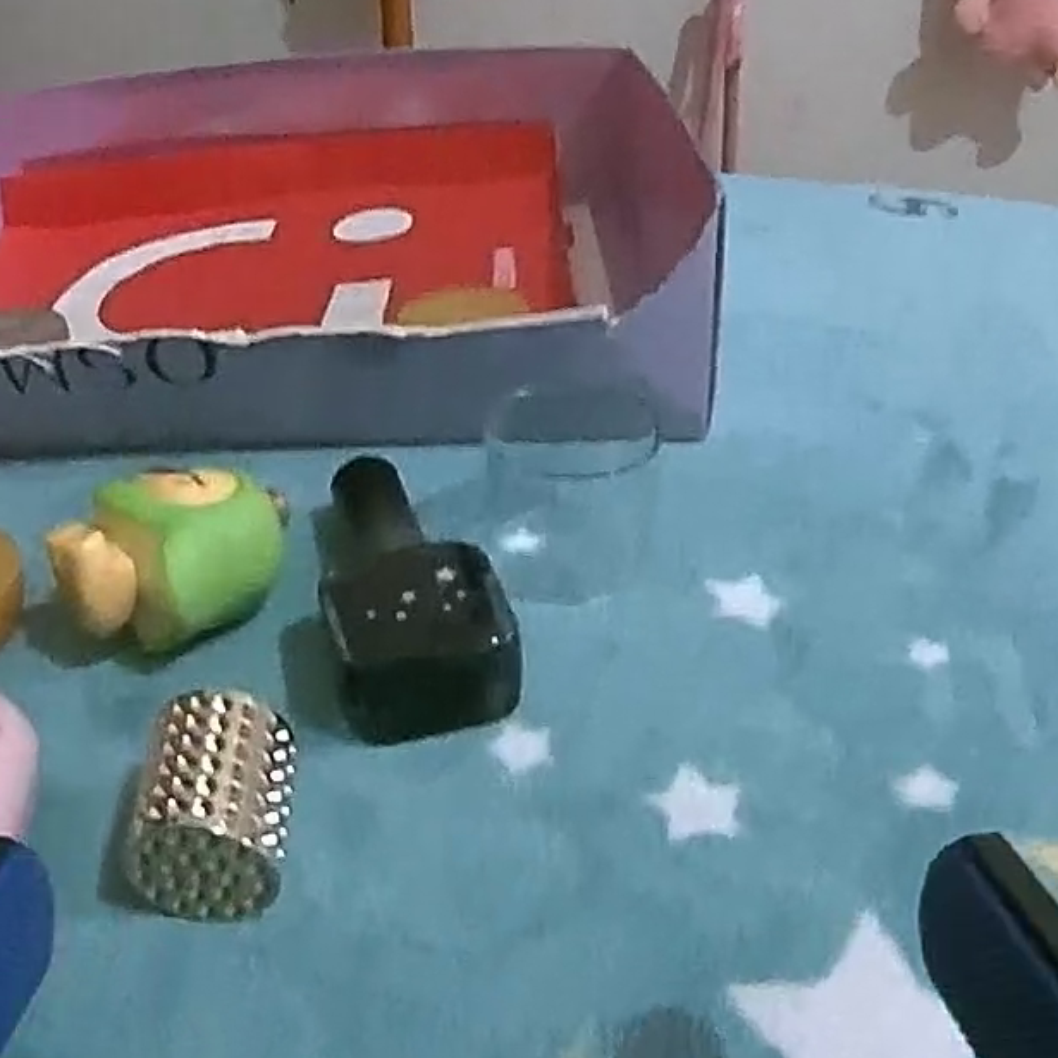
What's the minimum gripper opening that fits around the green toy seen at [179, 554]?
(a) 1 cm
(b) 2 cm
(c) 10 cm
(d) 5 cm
(d) 5 cm
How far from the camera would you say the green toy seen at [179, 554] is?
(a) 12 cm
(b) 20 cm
(b) 20 cm
